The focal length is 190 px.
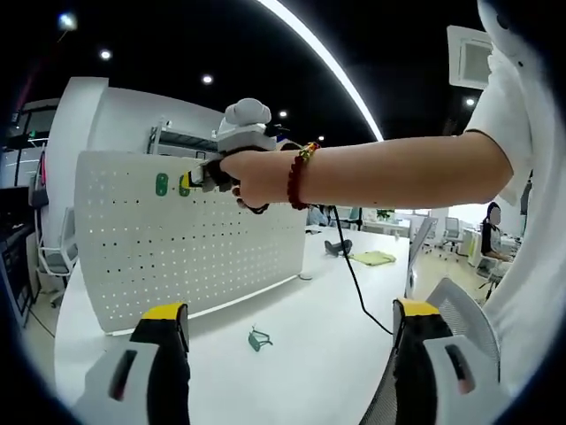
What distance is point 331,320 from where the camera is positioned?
42.5cm

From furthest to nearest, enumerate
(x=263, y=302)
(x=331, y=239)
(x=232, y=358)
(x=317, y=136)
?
1. (x=317, y=136)
2. (x=331, y=239)
3. (x=263, y=302)
4. (x=232, y=358)

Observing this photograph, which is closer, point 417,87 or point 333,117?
point 417,87

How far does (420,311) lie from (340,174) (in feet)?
0.394

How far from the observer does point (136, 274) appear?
0.269 metres

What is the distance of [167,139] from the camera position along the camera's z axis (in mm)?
1946

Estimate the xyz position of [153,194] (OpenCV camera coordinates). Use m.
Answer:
(-0.260, -0.043, 0.292)

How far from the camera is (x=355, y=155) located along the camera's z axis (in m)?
0.147

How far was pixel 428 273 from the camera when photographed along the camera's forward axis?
2.666 metres

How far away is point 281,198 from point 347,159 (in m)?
0.075

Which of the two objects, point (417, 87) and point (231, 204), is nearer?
point (231, 204)

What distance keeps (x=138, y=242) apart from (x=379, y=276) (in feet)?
2.799

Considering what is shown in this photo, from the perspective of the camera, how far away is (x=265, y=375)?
0.238 metres

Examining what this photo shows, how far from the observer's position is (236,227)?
47.0cm

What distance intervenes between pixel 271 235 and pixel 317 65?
2.752 meters

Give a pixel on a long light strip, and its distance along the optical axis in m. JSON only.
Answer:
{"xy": [324, 57], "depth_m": 1.414}

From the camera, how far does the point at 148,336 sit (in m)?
0.053

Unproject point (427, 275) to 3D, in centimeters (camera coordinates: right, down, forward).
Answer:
(250.1, 105.3, 254.1)
